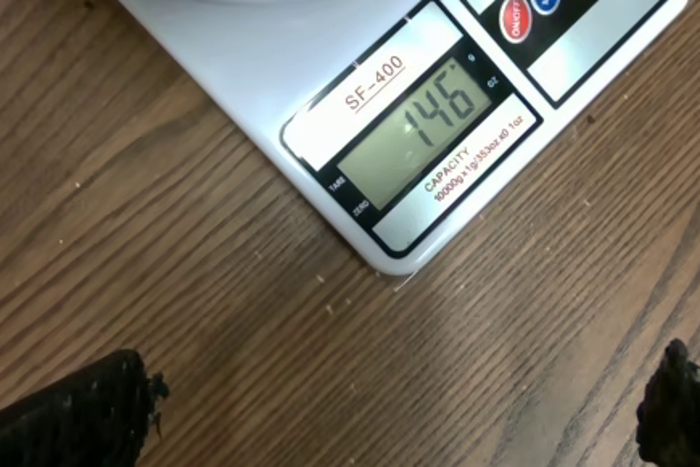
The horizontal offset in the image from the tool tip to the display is 12 mm to the right.
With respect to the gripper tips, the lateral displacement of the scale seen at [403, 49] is 1 mm to the left.
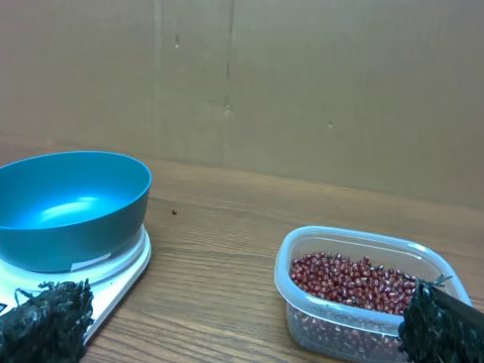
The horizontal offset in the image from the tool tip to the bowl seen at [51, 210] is 233 mm to the left.
